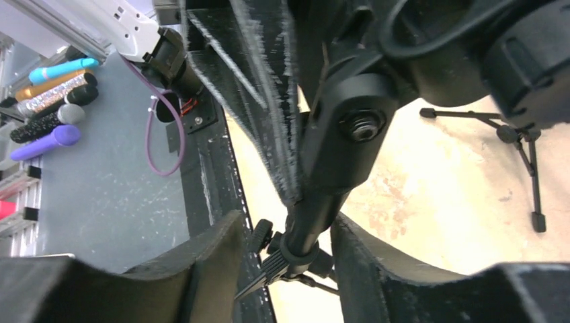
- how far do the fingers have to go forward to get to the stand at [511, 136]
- ~15.9 centimetres
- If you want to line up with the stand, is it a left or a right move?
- Right
